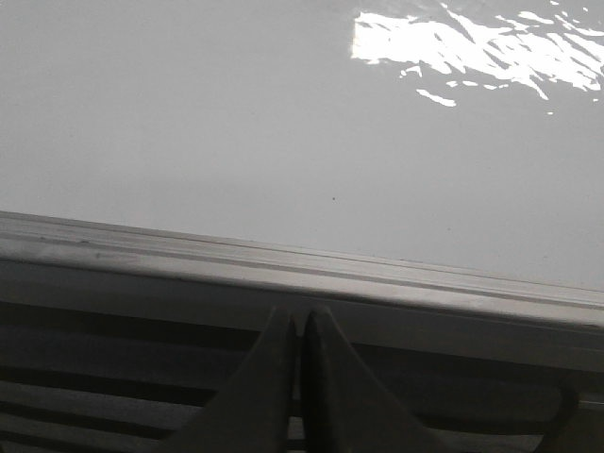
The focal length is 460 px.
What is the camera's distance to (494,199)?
0.21 m

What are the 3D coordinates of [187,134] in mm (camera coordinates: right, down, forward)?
(-52, -33, 209)

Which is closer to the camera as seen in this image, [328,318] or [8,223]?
[328,318]

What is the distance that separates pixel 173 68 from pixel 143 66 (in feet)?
0.04

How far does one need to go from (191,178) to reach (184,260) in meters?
0.04

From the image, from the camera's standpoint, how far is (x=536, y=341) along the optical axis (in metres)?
0.20

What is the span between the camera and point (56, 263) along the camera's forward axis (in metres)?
0.18

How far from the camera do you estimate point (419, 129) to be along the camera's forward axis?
0.698ft

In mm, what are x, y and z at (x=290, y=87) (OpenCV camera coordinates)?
(-6, -55, 212)

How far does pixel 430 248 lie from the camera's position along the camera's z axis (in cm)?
20.9

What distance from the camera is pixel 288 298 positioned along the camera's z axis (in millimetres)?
188

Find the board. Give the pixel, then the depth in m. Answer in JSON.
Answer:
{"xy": [190, 113], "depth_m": 0.209}

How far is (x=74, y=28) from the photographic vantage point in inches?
8.24

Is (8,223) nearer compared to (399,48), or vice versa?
(8,223)

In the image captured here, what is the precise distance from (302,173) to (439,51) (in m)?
0.09

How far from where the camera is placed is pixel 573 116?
0.22 m

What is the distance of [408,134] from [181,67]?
0.350ft

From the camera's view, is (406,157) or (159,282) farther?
(406,157)
